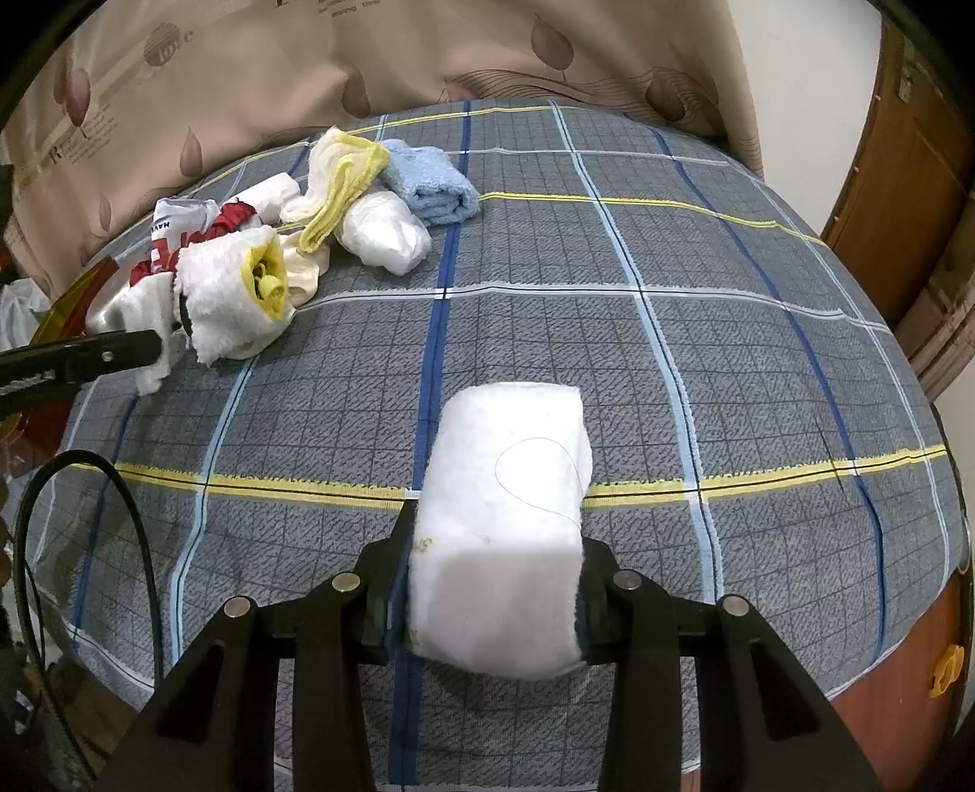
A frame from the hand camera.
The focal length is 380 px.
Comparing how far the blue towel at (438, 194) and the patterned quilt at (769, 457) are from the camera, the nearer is the patterned quilt.
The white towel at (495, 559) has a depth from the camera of 79 mm.
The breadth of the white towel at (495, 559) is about 40 mm.
